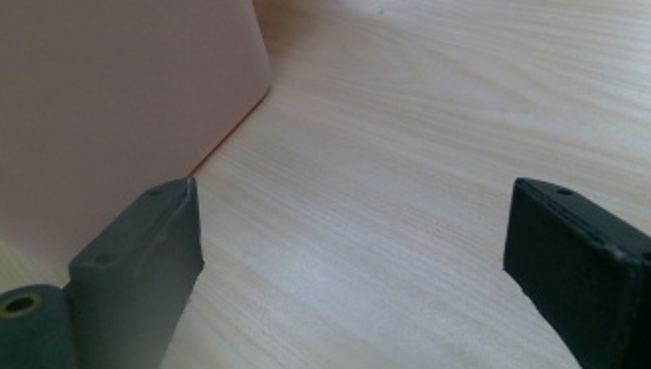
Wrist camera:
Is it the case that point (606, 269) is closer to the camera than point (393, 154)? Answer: yes
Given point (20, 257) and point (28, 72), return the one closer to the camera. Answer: point (28, 72)
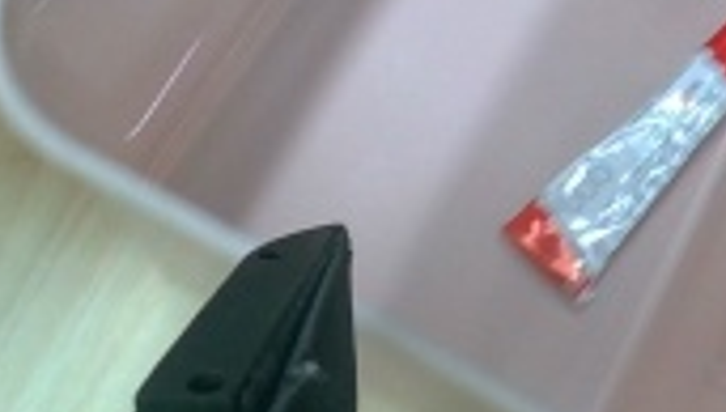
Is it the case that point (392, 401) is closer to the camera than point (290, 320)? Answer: no
